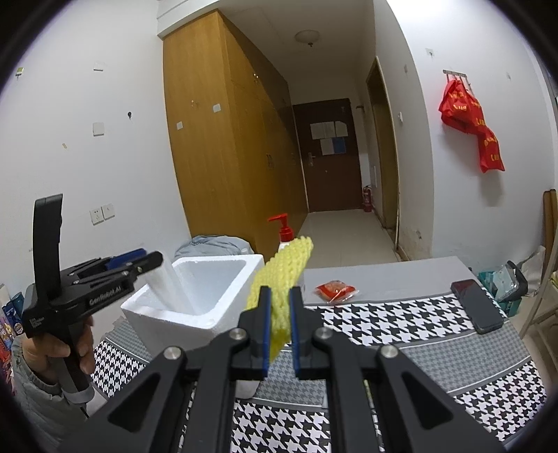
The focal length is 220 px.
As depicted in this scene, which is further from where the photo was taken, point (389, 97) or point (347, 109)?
point (347, 109)

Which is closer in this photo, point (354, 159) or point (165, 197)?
point (165, 197)

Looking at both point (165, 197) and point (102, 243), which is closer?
point (102, 243)

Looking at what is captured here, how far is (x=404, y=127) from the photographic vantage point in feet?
4.320

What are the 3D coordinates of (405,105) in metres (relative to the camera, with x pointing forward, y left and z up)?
(1.160, -0.934, 0.984)

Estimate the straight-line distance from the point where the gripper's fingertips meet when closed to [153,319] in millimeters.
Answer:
186

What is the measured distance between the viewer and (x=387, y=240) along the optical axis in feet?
7.646

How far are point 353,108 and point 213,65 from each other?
2792 millimetres

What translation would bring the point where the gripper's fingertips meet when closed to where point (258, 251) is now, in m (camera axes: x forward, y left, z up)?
(1.546, 0.166, -0.075)

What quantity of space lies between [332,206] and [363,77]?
234.7cm

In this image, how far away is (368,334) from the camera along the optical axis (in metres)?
0.331

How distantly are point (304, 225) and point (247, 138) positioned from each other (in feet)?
6.569

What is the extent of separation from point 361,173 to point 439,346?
3.688 m

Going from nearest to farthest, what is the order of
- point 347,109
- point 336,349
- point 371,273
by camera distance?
point 336,349
point 371,273
point 347,109

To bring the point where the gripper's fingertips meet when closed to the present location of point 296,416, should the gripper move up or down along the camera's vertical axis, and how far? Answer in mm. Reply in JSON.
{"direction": "down", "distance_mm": 204}

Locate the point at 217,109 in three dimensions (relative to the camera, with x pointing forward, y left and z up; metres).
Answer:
(1.283, 0.445, 0.907)

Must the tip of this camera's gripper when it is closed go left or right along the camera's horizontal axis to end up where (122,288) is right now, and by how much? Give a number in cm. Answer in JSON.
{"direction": "left", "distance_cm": 13.4}

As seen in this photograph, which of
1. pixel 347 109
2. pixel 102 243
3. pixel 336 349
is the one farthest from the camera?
pixel 347 109

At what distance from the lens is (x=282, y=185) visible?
2.464 metres

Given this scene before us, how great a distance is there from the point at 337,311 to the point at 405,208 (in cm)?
168.4

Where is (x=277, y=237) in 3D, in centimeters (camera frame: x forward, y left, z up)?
(215.2, 2.5, -0.3)

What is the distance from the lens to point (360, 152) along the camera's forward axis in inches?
132.05

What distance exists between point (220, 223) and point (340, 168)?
271.7 centimetres

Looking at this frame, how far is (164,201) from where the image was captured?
56.73 inches

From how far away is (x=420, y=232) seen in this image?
1.343 meters

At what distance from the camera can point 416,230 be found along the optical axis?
1427 mm

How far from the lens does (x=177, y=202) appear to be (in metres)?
1.591
